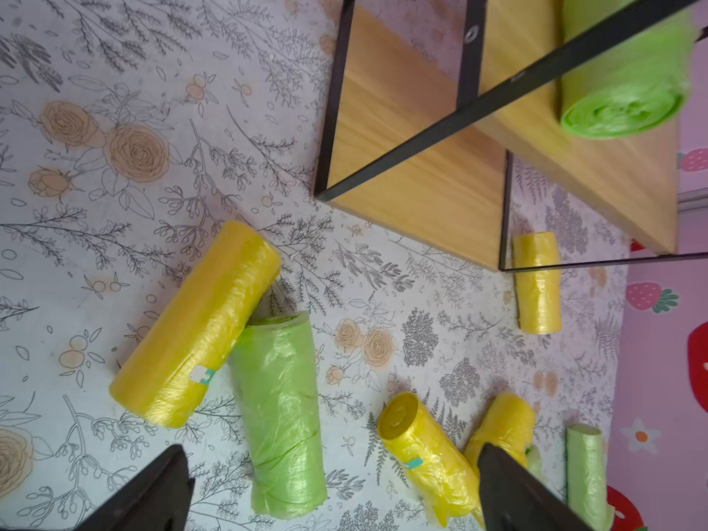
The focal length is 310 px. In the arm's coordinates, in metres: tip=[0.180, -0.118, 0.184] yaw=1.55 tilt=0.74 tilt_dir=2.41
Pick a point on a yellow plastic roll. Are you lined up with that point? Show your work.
Yellow plastic roll: at (161, 382)
Where the gripper would land, going straight down: (229, 365)
Gap right in the image ≈ -0.045 m
Gap up in the image ≈ -0.001 m
Image right, in the arm's axes = (cos(yaw), sin(yaw)) = (cos(1.55), sin(1.55)) = (0.021, 1.000)
Image up, in the arm's axes = (-sin(yaw), cos(yaw)) = (-1.000, 0.021)
Move = gap right * image right + gap up * image up = -0.045 * (0.021, 1.000) + (-0.001) * (-1.000, 0.021) = (0.000, -0.045) m
Goal = tip + move = (0.180, -0.118) + (0.000, -0.045) = (0.180, -0.163) m
Length of the move = sqrt(0.000^2 + (-0.045)^2) = 0.045 m
Lined up (within 0.02 m)? 0.045 >= 0.02, so no
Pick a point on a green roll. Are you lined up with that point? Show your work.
Green roll: at (274, 353)
Where the gripper would land, going straight down: (229, 365)
Gap right in the image ≈ 0.026 m
Gap up in the image ≈ 0.010 m
Image right, in the arm's axes = (cos(yaw), sin(yaw)) = (cos(1.55), sin(1.55)) = (0.021, 1.000)
Image up, in the arm's axes = (-sin(yaw), cos(yaw)) = (-1.000, 0.021)
Move = gap right * image right + gap up * image up = 0.026 * (0.021, 1.000) + 0.010 * (-1.000, 0.021) = (-0.009, 0.026) m
Goal = tip + move = (0.180, -0.118) + (-0.009, 0.026) = (0.171, -0.092) m
Length of the move = sqrt((-0.009)^2 + 0.026^2) = 0.028 m
Lined up (within 0.02 m)? 0.028 >= 0.02, so no
